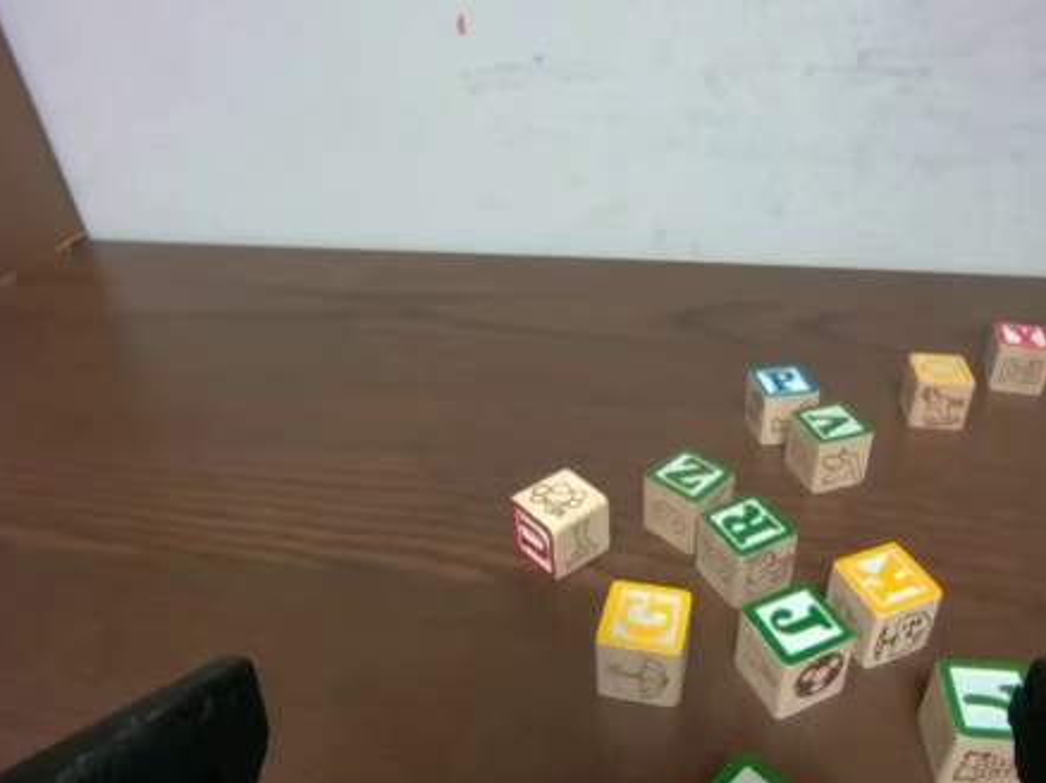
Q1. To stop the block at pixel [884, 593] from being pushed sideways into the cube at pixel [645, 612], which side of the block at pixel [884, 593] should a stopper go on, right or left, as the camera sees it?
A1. left

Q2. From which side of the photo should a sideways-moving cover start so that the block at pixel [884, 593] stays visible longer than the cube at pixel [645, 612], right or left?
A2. left

